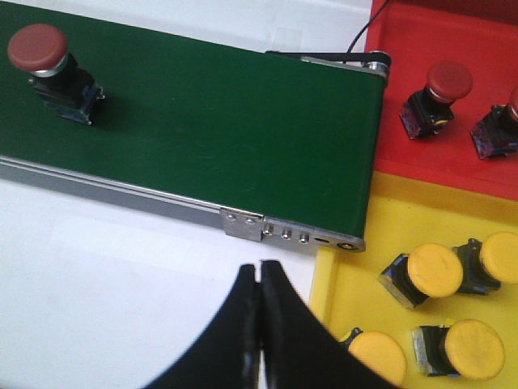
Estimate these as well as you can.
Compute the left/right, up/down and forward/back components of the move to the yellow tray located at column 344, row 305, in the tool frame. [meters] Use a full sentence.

The fingertips will meet the yellow tray located at column 344, row 305 after a gripper-frame move of 0.071 m right, 0.146 m down and 0.188 m forward.

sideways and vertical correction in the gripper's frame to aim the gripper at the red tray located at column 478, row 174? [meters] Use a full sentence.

To line the gripper up with the red tray located at column 478, row 174 in its own frame, it should move 0.209 m right and 0.055 m down.

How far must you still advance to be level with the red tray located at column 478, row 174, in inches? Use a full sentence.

Projected onto the approach axis, the distance from the fingertips to the red tray located at column 478, row 174 comes to 10.6 in.

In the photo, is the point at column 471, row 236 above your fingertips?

Yes.

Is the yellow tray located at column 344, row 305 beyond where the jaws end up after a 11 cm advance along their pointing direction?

Yes.

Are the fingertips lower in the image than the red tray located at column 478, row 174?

Yes.

